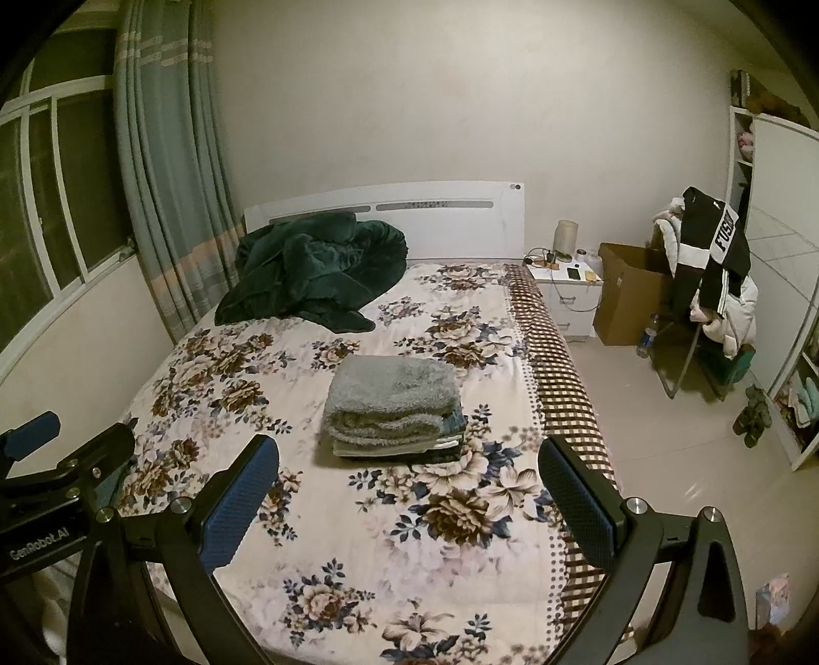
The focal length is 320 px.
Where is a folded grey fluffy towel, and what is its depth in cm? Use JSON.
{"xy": [392, 394], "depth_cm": 69.3}
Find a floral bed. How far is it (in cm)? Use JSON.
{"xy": [461, 512], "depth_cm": 62.7}
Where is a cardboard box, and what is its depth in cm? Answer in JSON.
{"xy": [627, 297], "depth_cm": 152.5}
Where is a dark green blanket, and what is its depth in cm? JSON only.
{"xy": [307, 271], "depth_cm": 128.6}
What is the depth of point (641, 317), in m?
1.570
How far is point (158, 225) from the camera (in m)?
1.123
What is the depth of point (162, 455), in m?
0.741
